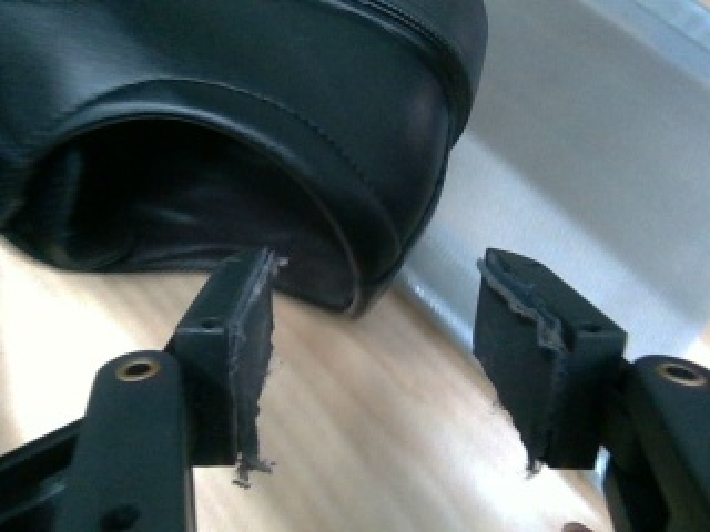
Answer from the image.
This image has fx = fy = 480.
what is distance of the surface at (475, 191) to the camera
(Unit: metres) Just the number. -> 0.206
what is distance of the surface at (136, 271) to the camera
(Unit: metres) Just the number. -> 0.165
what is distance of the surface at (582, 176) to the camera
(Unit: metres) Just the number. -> 0.221
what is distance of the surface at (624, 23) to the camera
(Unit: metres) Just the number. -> 0.277
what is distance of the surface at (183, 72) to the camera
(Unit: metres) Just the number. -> 0.105
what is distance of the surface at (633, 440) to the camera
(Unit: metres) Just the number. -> 0.069
